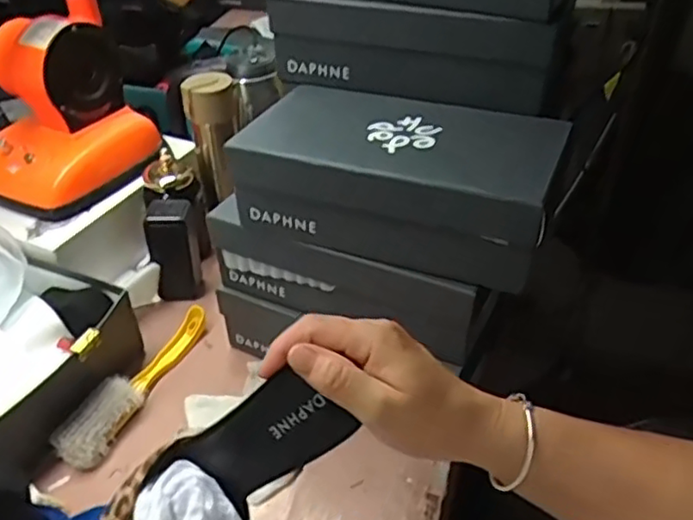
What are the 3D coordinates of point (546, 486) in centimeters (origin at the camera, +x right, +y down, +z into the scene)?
(11.5, 13.0, 37.6)

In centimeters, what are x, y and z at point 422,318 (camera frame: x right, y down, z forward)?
(7.3, 5.7, 63.6)

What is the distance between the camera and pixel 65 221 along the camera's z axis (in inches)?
33.00

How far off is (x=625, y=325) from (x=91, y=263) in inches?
32.23

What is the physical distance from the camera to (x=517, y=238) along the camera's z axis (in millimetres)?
546

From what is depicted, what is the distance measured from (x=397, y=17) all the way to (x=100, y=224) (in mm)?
494

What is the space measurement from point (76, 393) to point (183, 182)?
31.4 centimetres

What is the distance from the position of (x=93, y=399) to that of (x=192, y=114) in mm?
379

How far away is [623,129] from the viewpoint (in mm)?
844

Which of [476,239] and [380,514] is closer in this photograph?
[476,239]

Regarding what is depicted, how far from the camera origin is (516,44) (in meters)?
0.615

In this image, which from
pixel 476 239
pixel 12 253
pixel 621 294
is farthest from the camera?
pixel 621 294

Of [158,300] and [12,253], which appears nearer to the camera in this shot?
[12,253]

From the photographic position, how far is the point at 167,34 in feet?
3.524

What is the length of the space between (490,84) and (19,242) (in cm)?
57.2

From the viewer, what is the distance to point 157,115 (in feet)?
3.412

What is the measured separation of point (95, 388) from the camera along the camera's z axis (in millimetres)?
719

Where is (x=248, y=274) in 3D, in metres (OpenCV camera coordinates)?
(-0.106, 0.015, 0.716)

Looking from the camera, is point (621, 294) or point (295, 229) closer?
point (295, 229)

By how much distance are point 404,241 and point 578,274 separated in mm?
548

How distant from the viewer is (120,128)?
0.902 m

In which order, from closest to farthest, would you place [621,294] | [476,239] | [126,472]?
[476,239]
[126,472]
[621,294]

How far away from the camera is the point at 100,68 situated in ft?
2.781
